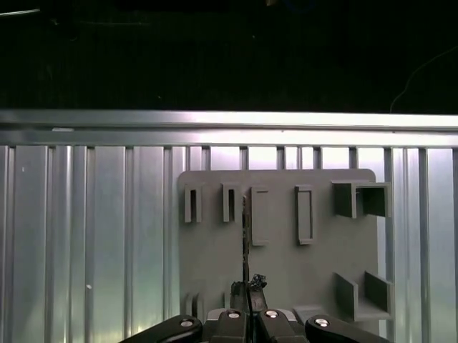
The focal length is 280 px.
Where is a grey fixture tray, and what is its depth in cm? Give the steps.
Location: (313, 223)
Edges: (179, 247), (376, 245)
Apparent span = sqrt((376 - 179)**2 + (247 - 245)**2) = 197 px
True span ~ 20.6 cm
Distance from the camera = focal length * true span / apparent span = 280 * 20.6 / 197 = 29.3 cm
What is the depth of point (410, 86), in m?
1.096
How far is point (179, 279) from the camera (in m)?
0.287
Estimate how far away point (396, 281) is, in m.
0.305
